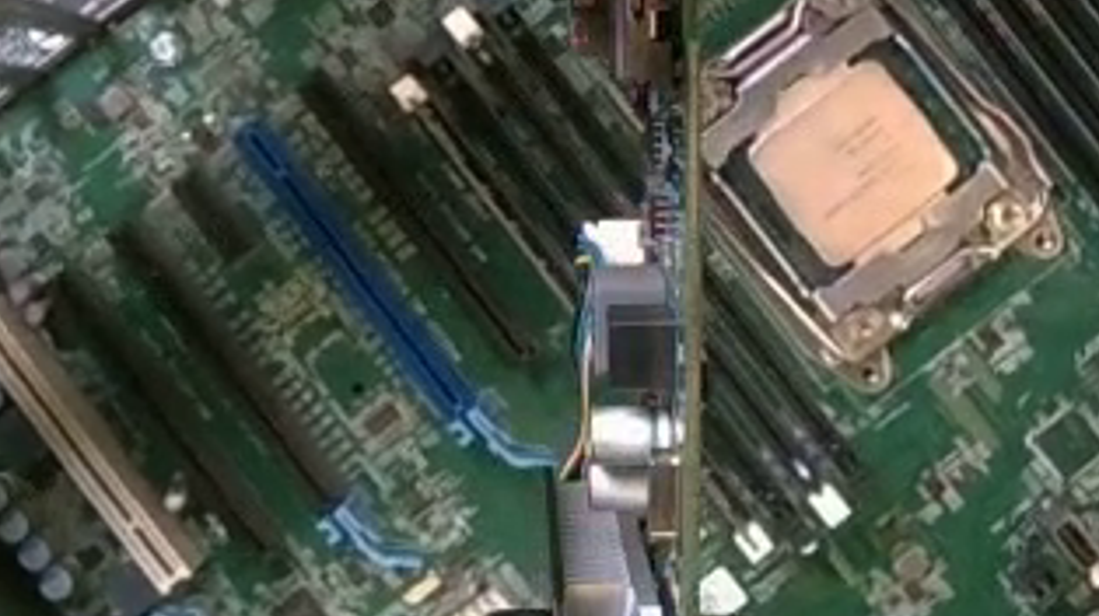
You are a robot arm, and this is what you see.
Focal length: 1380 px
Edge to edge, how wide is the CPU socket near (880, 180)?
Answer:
72 millimetres
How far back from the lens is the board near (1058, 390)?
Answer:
346 millimetres
